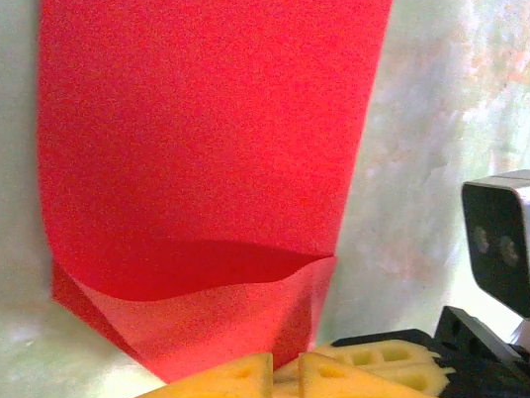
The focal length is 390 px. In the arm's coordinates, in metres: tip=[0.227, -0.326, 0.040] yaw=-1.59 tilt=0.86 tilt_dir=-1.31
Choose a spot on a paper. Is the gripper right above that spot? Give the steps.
Paper: pixel (202, 138)
Going straight down, the gripper lands at: (220, 312)
Gap right in the image ≈ -0.003 m
Gap up in the image ≈ 0.049 m
Image right, in the arm's axes = (cos(yaw), sin(yaw)) = (cos(-1.59), sin(-1.59)) = (-0.019, -1.000)
Image up, in the arm's axes = (-sin(yaw), cos(yaw)) = (1.000, -0.019)
Move = gap right × image right + gap up × image up = -0.003 × (-0.019, -1.000) + 0.049 × (1.000, -0.019) = (0.049, 0.002) m
Target = tip + move = (0.227, -0.326) + (0.049, 0.002) = (0.276, -0.324) m
Length of the move = √(0.049² + 0.002²) = 0.049 m
Lined up (within 0.02 m)? 0.049 ≥ 0.02, so no
